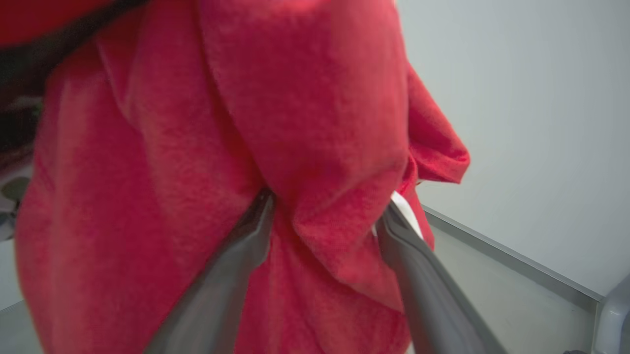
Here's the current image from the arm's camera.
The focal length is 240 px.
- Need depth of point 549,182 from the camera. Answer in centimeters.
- 52.9cm
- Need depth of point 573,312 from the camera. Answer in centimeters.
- 52.1cm
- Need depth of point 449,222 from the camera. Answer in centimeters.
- 75.0cm
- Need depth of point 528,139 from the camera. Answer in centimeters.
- 53.2cm
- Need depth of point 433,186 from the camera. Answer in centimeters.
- 74.3cm
